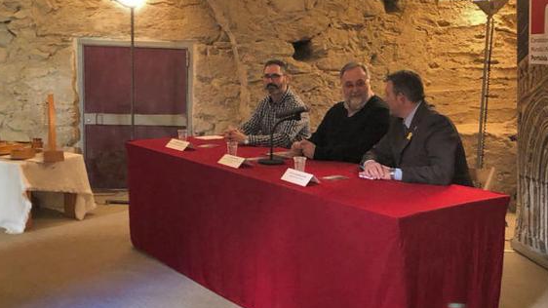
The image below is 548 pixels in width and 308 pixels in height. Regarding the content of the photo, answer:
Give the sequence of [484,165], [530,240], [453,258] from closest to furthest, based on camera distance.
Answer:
1. [453,258]
2. [530,240]
3. [484,165]

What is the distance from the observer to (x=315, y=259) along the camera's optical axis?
3.00 m

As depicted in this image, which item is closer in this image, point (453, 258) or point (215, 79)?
point (453, 258)

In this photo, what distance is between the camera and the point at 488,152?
5.94 m

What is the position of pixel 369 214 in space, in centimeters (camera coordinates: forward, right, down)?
(269, 40, 26)

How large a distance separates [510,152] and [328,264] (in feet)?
11.7

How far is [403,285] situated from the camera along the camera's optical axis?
8.68ft

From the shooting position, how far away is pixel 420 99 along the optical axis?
11.1ft

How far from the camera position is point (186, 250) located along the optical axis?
410 cm

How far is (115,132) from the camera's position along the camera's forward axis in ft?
21.7

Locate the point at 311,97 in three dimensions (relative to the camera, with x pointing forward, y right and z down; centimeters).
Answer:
(601, 35, -53)

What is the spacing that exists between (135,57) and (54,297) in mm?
3344

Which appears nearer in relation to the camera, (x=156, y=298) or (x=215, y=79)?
(x=156, y=298)

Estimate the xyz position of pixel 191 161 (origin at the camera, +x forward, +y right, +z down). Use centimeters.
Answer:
(395, -51, 5)

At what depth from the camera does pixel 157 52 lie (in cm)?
657

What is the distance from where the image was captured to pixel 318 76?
600cm

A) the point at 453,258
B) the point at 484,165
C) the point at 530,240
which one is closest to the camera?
the point at 453,258

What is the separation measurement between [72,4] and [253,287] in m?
4.14

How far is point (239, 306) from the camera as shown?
3.61m

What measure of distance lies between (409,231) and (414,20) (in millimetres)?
3938

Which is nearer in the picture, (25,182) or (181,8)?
(25,182)

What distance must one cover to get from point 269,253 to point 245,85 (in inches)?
119

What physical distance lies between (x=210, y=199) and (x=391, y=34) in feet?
10.1
